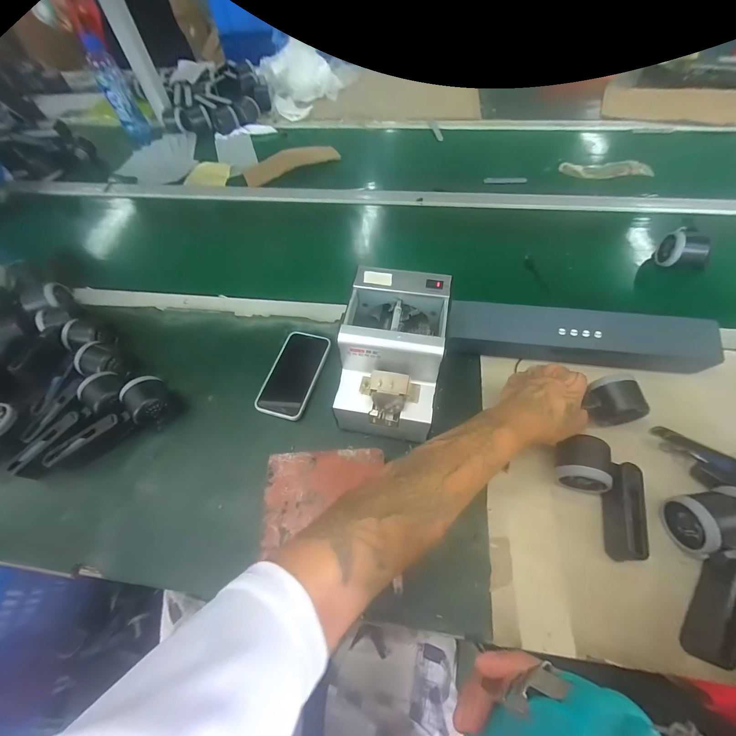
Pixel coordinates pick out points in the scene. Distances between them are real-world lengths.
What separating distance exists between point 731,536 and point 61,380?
881 mm

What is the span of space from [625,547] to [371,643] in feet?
1.264

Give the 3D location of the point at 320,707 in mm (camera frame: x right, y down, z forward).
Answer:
(-57, 405, 402)

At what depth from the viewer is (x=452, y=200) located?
2.471 ft

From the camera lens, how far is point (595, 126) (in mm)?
908

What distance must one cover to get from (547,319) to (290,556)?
1.456 feet

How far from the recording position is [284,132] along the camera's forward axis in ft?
3.177

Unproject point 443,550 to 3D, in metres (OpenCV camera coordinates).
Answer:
(0.089, 0.214, 0.396)

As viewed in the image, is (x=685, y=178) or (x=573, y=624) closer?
(x=573, y=624)

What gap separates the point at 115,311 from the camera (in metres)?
0.572

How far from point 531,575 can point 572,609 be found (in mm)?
47

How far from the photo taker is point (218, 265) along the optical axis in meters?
1.374

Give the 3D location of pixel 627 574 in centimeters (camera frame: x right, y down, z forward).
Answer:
(28.7, 22.8, 37.3)

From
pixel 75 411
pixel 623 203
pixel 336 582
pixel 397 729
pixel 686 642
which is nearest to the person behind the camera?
pixel 336 582

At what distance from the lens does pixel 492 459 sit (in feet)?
1.051

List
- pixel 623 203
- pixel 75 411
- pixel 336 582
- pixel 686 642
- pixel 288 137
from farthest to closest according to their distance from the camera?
pixel 288 137, pixel 623 203, pixel 75 411, pixel 686 642, pixel 336 582

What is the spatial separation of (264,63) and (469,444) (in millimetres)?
1403

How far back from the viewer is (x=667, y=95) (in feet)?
2.938

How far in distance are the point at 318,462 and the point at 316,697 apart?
0.283 m

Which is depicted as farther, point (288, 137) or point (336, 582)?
point (288, 137)

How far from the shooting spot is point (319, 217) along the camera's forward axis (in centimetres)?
154.1

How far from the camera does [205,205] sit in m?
1.272

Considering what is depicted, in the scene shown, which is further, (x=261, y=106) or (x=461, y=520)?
(x=261, y=106)
